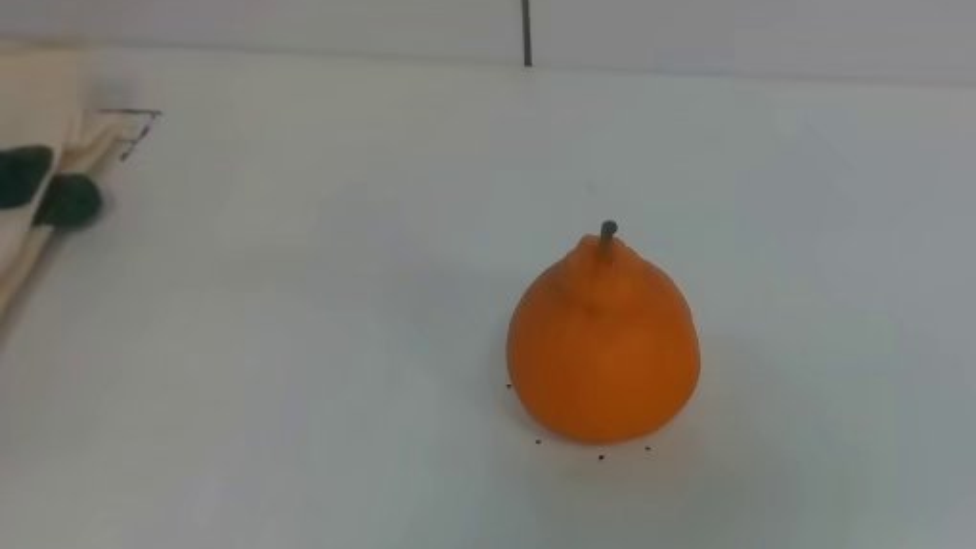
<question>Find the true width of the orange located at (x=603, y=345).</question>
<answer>3.1 inches.</answer>
